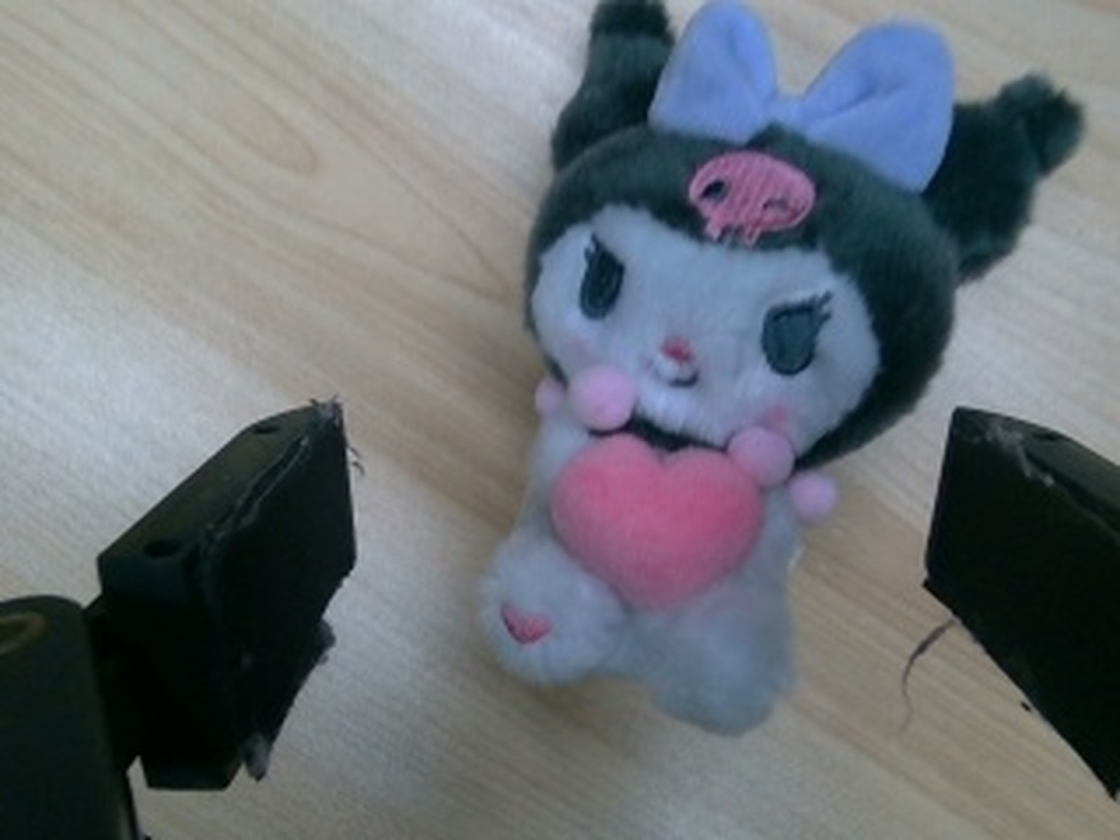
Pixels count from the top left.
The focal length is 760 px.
To be in the horizontal centre of the wrist-camera image, the plush toy at [771, 222] would need to be nudged to the left.
Toward the plush toy at [771, 222], the pink heart at [656, 516] must move in the image in this vertical direction: up.
